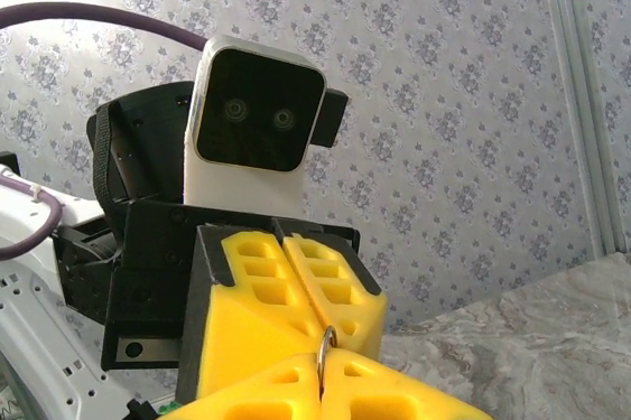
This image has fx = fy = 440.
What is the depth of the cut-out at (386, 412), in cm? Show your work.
Real size ≈ 1.0 cm
Endpoints: (351, 411), (415, 413)
Size in the image = sqrt((415 - 351)^2 + (413 - 411)^2) = 64 px
Depth = focal length * real size / size in the image = 440 * 1.0 / 64 = 6.9 cm
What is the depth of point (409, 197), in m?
0.747
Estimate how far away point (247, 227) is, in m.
0.151
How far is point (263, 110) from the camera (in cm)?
16.0
